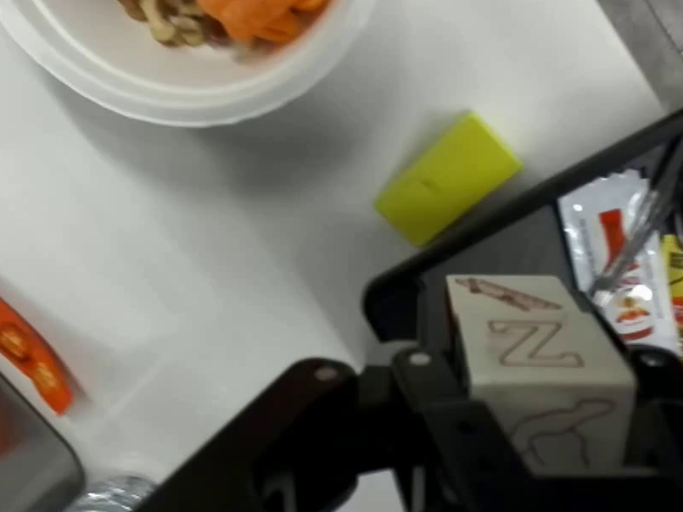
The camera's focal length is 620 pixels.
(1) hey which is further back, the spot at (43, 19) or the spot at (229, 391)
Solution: the spot at (229, 391)
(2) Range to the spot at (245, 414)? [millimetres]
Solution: 109 mm
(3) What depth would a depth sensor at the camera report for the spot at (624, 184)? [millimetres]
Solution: 249 mm
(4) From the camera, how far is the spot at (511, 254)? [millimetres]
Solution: 273 mm
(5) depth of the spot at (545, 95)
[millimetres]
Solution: 252 mm
